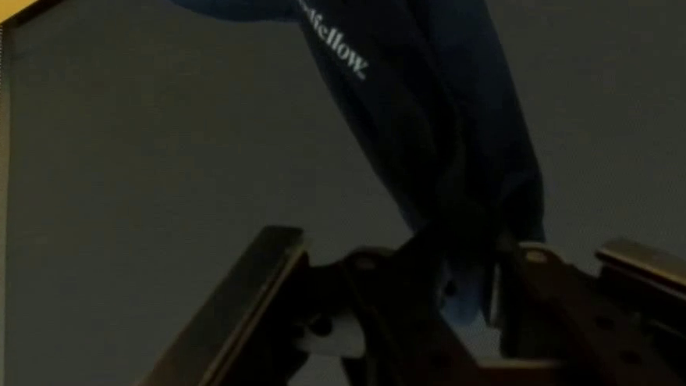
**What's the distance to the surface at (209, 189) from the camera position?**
57.2 cm

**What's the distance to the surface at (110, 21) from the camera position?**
69.4 cm

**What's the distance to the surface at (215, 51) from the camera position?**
61.7 cm

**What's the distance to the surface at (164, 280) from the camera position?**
56.5 cm

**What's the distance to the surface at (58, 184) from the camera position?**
66.2 cm

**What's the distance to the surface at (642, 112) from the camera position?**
42.9 cm

